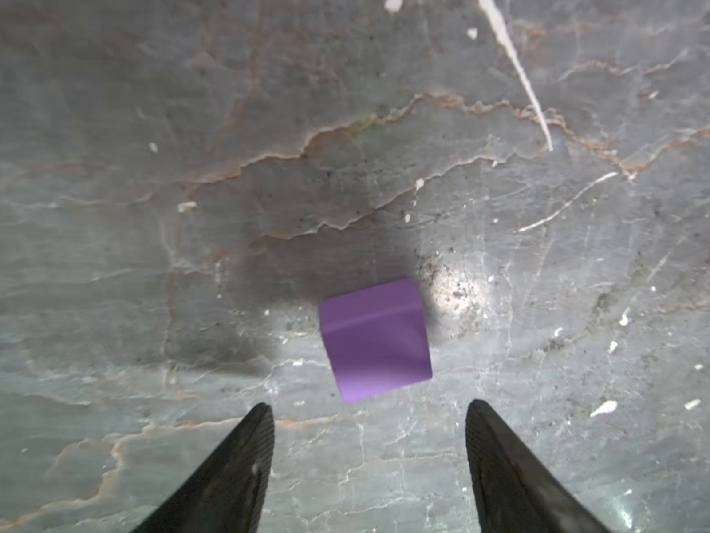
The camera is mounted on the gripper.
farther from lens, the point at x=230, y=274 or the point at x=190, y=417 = The point at x=190, y=417
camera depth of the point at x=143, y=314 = 9.4 cm
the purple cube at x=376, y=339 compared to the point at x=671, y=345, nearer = The purple cube at x=376, y=339
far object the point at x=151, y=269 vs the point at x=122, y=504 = The point at x=122, y=504
